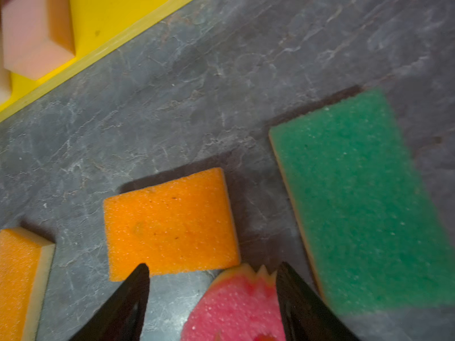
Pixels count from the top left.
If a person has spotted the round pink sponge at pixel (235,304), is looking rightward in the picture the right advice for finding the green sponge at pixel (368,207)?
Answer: yes
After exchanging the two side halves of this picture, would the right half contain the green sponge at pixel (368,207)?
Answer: no
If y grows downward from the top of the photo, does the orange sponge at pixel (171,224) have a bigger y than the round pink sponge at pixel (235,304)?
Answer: no
